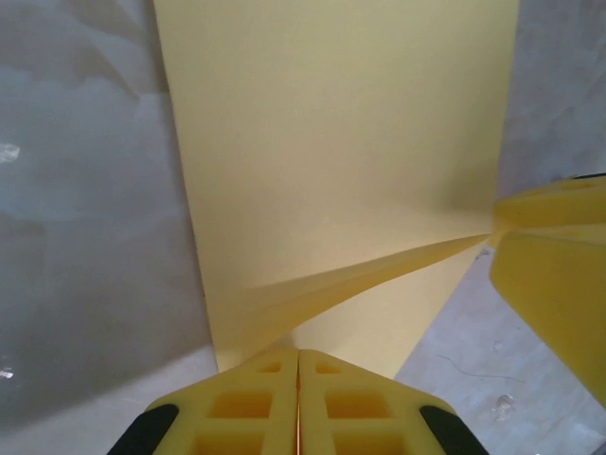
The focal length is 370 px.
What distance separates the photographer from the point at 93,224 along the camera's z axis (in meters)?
0.083

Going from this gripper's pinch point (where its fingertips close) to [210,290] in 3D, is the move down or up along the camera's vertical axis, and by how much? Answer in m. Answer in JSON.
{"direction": "up", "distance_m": 0.018}

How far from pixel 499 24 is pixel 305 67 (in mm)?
75

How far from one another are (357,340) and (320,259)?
0.119 feet

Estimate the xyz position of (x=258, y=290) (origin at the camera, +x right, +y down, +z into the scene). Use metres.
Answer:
(-0.011, 0.017, 0.106)

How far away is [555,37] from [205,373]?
0.169 meters

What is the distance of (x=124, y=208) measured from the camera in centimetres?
8.5

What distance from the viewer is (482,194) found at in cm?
14.0

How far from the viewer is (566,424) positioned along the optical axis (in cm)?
23.2

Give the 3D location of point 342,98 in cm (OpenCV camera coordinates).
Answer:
(1.3, -3.7, 10.3)

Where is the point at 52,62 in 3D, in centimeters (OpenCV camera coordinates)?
(-4.8, -3.3, 7.2)

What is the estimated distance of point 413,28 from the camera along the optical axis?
0.107 m

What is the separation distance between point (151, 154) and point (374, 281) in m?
0.080

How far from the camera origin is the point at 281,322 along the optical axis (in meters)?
0.113

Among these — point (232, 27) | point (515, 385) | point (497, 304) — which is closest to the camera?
point (232, 27)

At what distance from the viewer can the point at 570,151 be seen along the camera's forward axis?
0.160 metres

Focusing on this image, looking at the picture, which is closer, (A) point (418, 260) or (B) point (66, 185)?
(B) point (66, 185)

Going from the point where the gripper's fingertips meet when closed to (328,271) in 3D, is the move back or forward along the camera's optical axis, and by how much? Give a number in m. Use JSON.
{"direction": "forward", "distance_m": 0.022}

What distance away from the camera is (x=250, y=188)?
0.319 feet

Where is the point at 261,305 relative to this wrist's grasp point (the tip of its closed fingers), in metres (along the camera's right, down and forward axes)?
(-0.011, -0.013, 0.014)

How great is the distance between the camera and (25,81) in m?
0.071

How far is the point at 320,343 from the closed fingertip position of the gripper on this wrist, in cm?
2.9

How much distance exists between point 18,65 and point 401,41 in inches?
3.69

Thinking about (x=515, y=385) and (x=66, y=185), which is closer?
(x=66, y=185)

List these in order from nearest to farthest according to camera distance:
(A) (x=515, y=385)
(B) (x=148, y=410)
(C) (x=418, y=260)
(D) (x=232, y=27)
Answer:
(B) (x=148, y=410) < (D) (x=232, y=27) < (C) (x=418, y=260) < (A) (x=515, y=385)

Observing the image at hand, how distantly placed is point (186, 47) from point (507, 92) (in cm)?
11.2

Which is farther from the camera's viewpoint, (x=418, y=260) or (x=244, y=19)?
(x=418, y=260)
